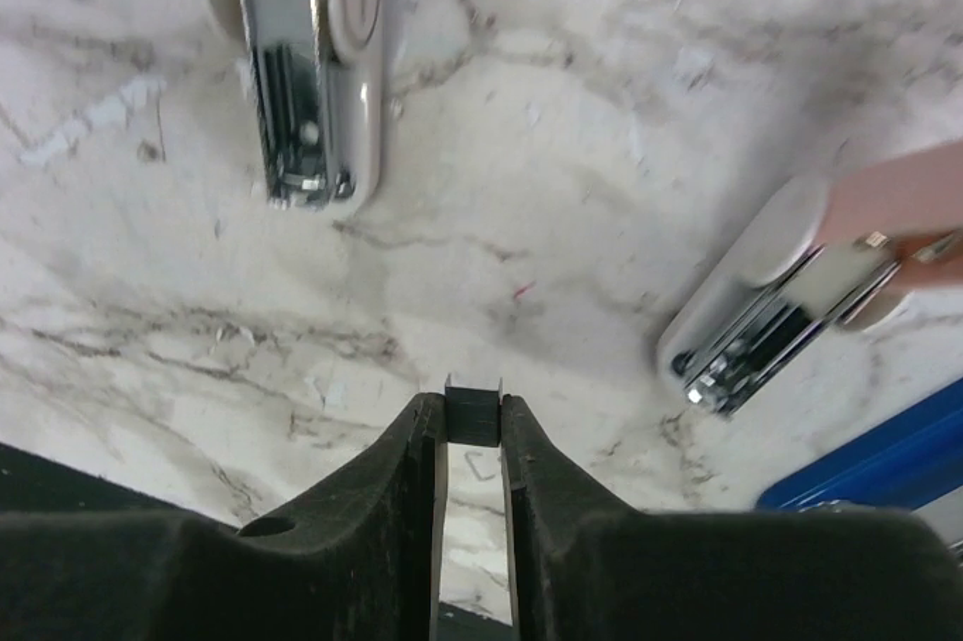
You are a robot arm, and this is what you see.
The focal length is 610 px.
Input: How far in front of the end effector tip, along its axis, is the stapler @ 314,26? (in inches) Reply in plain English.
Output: Only counting the approach direction, the stapler @ 314,26 is forward of the fingertip plane by 1.4 in.
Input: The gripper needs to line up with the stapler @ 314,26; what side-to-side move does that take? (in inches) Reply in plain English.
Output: Taken left-right from the claw, the stapler @ 314,26 is located 1.1 in to the left.
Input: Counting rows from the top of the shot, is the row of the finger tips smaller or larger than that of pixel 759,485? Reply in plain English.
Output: The row number is smaller for the finger tips.
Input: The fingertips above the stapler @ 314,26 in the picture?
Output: No.
